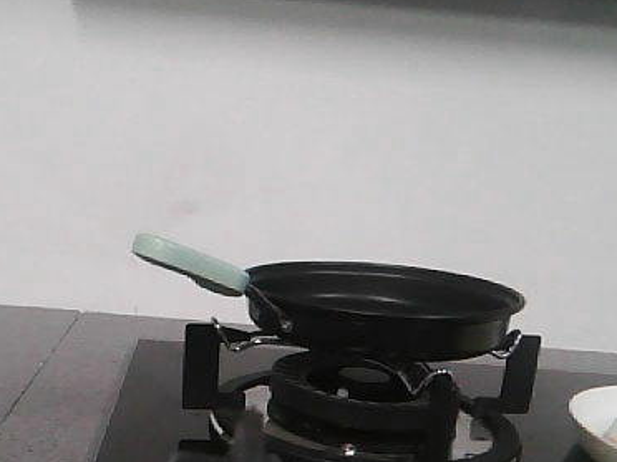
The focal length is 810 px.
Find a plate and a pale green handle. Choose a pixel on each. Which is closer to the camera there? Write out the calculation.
Plate: at (599, 413), depth ≈ 50.4 cm
Pale green handle: at (186, 262), depth ≈ 37.2 cm
Comparison: 37.2 < 50.4
Answer: pale green handle
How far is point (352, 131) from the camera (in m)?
0.705
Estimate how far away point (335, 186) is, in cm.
71.7
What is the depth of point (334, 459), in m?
0.410
